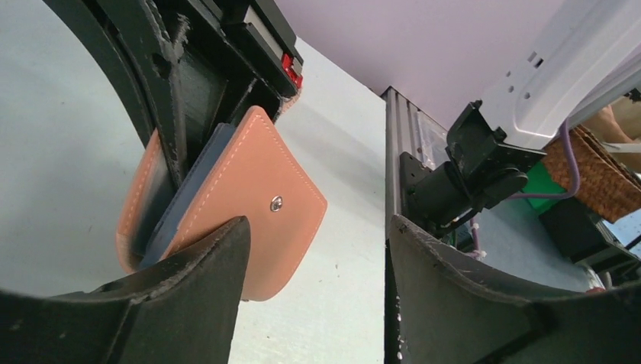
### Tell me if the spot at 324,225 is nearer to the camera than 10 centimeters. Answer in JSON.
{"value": false}

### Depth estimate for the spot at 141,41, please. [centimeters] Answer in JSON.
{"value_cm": 11.5}

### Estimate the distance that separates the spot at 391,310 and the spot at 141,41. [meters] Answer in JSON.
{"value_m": 0.275}

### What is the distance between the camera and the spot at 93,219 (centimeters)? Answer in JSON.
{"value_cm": 19.9}

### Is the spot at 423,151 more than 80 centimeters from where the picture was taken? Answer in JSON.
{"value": false}

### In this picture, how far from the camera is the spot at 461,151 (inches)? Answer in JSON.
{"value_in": 13.9}

